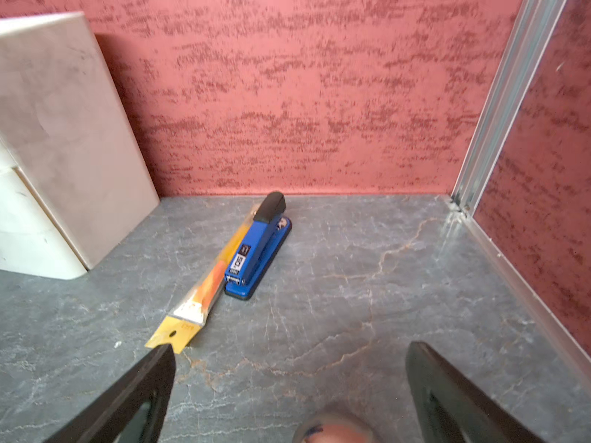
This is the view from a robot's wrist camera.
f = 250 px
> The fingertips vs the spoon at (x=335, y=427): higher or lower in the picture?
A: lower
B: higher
B
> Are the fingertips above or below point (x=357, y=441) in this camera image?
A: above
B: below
A
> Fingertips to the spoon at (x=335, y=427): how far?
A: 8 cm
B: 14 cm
B
